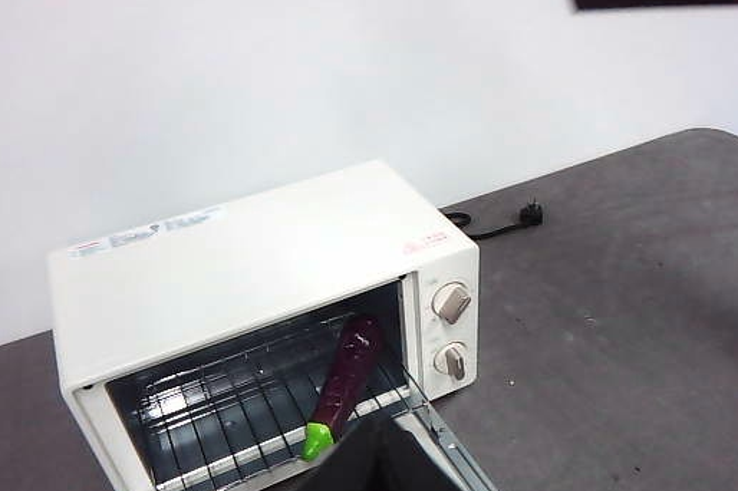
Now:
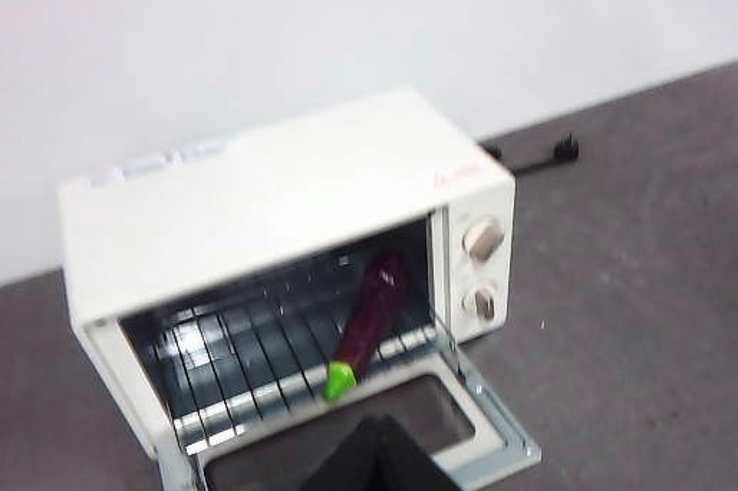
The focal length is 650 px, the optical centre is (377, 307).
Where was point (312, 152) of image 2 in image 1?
[290, 224]
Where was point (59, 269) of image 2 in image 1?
[48, 335]
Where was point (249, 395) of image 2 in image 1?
[229, 456]
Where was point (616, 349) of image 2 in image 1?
[581, 405]
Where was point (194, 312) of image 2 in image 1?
[178, 376]
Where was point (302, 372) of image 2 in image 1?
[281, 432]
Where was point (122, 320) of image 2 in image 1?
[109, 384]
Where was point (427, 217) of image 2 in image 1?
[398, 281]
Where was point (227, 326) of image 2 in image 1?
[209, 390]
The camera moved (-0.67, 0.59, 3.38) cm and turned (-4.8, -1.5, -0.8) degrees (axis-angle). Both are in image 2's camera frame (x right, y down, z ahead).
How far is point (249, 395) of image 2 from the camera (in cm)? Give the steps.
Match in image 1: (229, 456)
Lens distortion: small
Without the rotation = (229, 456) rotated by (4.8, 1.5, 0.8) degrees = (247, 397)
Parallax in x = 247 - 249 = -2 px, too small to triangulate
Depth by eye ≈ 59.5 cm
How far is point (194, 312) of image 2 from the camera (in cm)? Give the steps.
Match in image 1: (178, 376)
Lens distortion: small
Without the rotation = (178, 376) rotated by (4.8, 1.5, 0.8) degrees = (197, 318)
Parallax in y = 318 - 312 = 6 px, too small to triangulate
Depth by eye ≈ 68.2 cm
